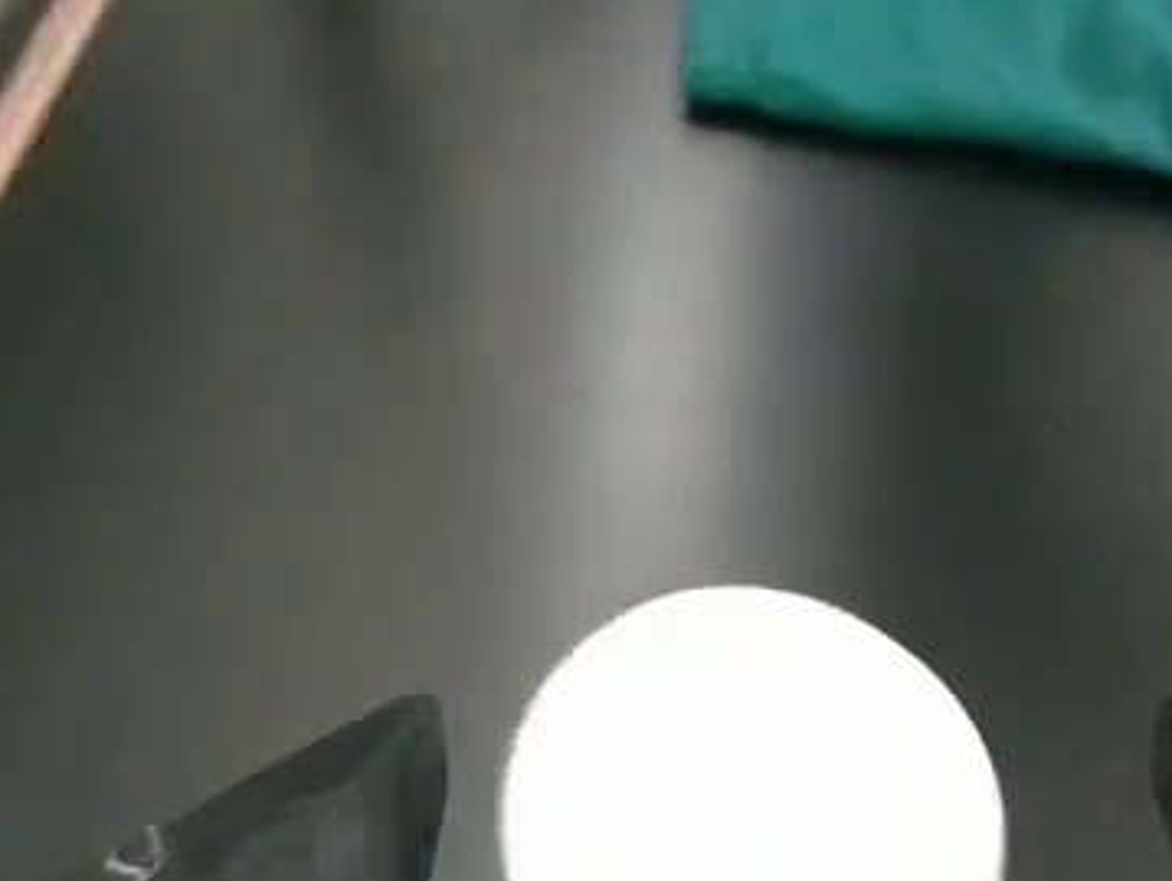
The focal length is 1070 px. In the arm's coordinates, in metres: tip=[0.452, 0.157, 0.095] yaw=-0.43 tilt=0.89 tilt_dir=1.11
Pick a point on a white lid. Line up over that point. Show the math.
White lid: at (754, 820)
Spot straight below the gripper: (828, 753)
Gap right in the picture ≈ -0.008 m
Gap up in the picture ≈ -0.009 m
Picture right, in the arm's axes = (cos(yaw), sin(yaw)) = (cos(-0.43), sin(-0.43)) = (0.909, -0.417)
Picture up, in the arm's axes = (-sin(yaw), cos(yaw)) = (0.417, 0.909)
Move = gap right * picture right + gap up * picture up = -0.008 * (0.909, -0.417) + (-0.009) * (0.417, 0.909) = (-0.011, -0.005) m
Target = tip + move = (0.452, 0.157) + (-0.011, -0.005) = (0.441, 0.152) m
Length of the move = sqrt((-0.011)^2 + (-0.005)^2) = 0.012 m
Lined up to begin with (within 0.02 m)? 0.012 < 0.02, so yes
